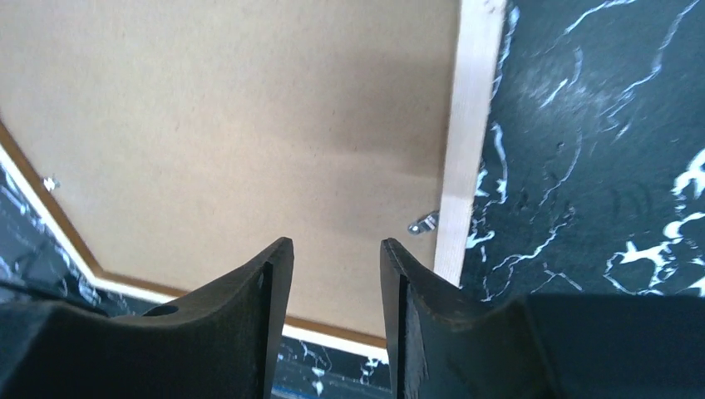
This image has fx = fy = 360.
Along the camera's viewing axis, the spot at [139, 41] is 17.9 centimeters out.
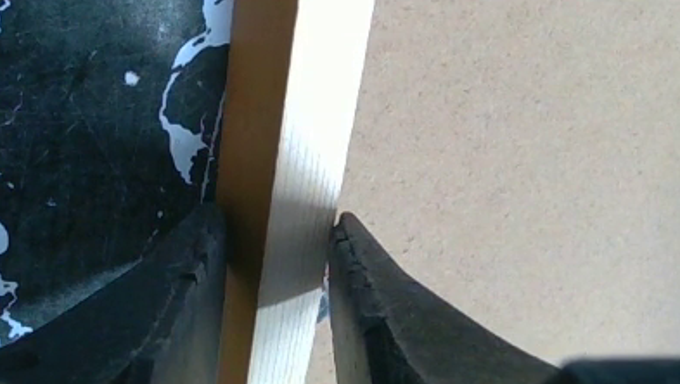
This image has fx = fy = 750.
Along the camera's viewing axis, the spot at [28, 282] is 13.4 centimeters out.
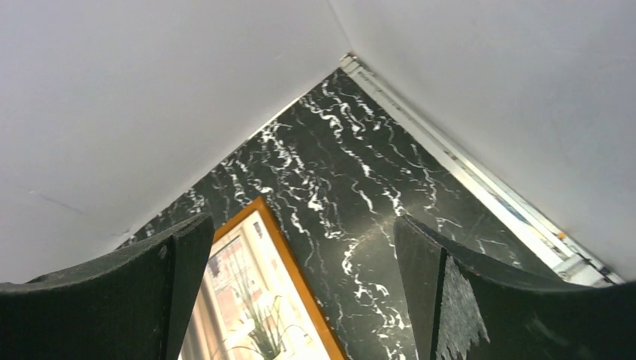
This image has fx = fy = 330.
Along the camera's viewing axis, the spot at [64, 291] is 6.3 centimeters out.
